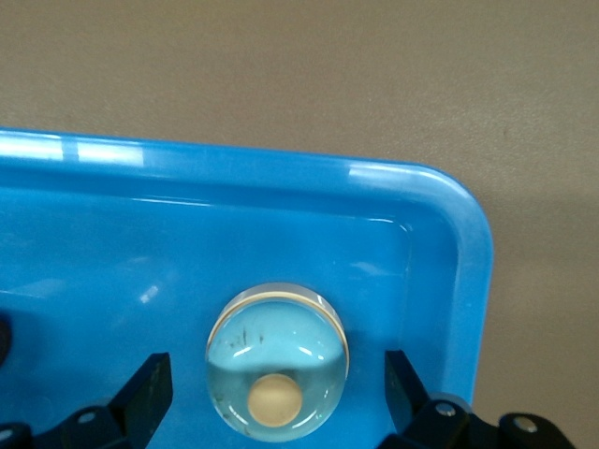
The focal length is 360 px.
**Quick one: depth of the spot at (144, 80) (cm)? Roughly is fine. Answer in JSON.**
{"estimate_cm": 16}

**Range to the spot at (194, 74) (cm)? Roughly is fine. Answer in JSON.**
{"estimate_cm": 16}

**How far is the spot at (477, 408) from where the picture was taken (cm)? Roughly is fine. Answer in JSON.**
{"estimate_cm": 18}

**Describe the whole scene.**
A blue tray with a rounded corner lies on a plain brown surface. Inside it is a shiny, round domed object with a cream-coloured button on top, which reflects the blue around it. Black gripper fingers reach in from the bottom of the view.

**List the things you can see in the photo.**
A shiny domed object with a pale button on top, a blue tray, a brown surface and black gripper fingers.

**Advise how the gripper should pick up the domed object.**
Grip it gently around its rim.

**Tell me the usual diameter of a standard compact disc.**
A standard compact disc is 12 centimetres across.

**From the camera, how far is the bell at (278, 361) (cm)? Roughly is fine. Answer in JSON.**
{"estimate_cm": 14}

